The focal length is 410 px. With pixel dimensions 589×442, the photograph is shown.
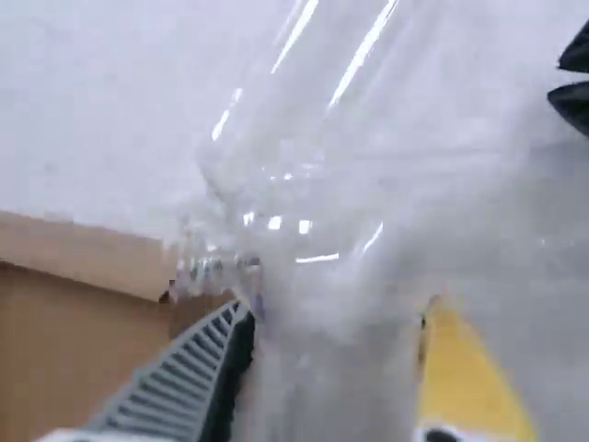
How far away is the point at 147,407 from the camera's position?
0.081m

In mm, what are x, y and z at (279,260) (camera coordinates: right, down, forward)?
(-6, 14, 151)

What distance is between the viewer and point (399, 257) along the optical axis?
0.145 metres

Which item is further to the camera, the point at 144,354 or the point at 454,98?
the point at 144,354

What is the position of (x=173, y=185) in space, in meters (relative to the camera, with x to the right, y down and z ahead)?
(-0.051, -0.015, 0.173)

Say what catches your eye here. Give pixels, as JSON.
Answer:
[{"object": "clear bottle", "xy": [350, 166]}]

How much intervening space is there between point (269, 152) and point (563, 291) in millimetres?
108

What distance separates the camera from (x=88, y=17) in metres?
0.179

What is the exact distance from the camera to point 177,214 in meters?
0.174

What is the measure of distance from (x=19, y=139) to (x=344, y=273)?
16.6 centimetres

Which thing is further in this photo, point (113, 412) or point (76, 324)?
point (76, 324)

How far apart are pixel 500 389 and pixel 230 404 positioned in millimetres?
58

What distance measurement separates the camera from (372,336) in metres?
0.151

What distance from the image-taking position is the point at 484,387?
8.6 cm

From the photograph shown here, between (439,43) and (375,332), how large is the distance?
0.328ft

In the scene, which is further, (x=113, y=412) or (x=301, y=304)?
(x=301, y=304)

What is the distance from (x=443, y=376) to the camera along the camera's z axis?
0.291 feet

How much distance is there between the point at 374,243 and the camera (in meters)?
0.147
